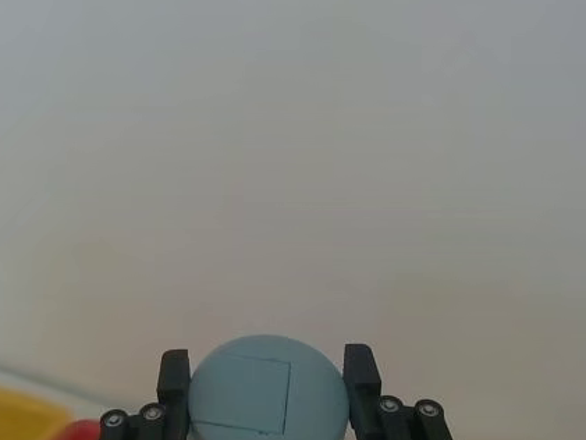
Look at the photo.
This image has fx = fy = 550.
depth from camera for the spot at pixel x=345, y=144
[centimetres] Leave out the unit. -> 32.9
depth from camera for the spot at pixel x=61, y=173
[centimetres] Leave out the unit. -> 40.5
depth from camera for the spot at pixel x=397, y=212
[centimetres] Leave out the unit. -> 33.6
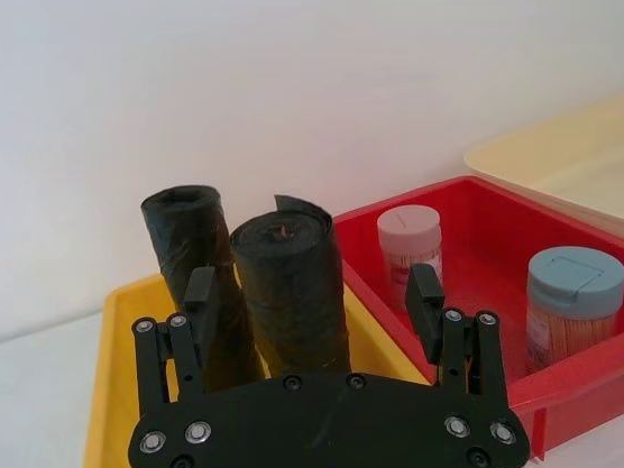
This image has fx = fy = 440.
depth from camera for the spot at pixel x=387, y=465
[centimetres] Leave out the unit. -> 9.6
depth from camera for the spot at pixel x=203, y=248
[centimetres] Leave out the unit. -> 27.5
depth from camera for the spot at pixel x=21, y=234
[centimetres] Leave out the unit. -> 39.0
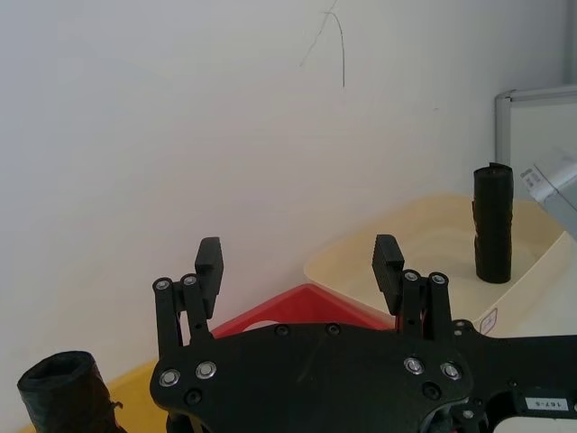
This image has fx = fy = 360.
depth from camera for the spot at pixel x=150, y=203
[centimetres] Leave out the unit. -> 37.7
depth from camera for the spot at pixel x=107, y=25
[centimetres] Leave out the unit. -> 31.5
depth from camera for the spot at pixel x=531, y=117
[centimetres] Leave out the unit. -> 78.1
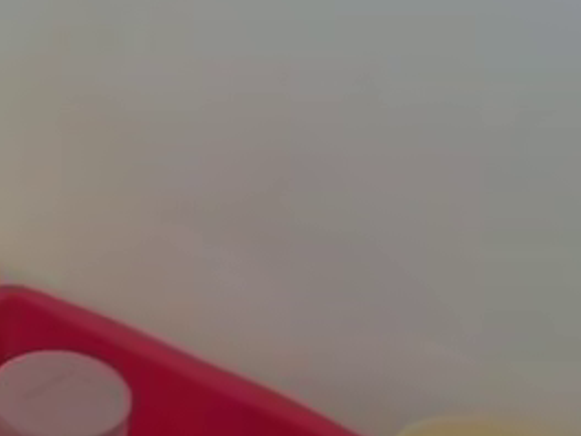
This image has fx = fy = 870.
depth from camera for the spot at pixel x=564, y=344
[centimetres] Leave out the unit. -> 38.1
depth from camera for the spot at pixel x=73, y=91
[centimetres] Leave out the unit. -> 42.8
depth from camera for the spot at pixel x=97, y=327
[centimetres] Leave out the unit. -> 35.3
